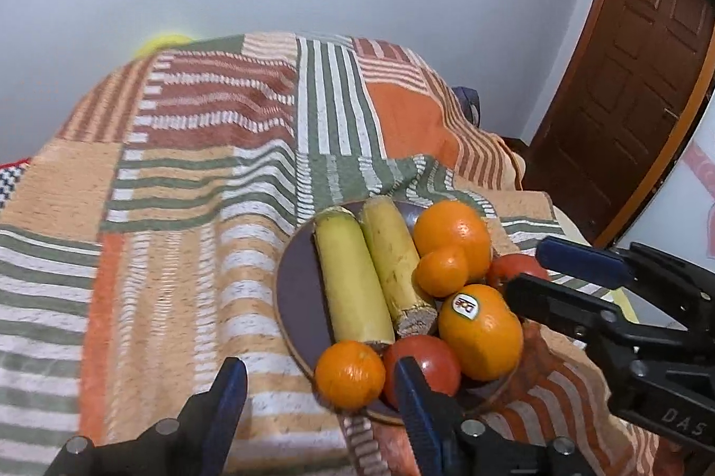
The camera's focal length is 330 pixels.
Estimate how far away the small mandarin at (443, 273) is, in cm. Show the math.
Physical size ≈ 2.9 cm
Edge pixels: (432, 251), (453, 294)
Apparent size = sqrt((453 - 432)^2 + (294 - 251)^2) = 48 px
Depth = focal length * physical size / apparent size = 330 * 2.9 / 48 = 19.9 cm
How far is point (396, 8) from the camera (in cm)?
93.3
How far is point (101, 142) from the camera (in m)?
0.263
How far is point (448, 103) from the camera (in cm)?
47.7
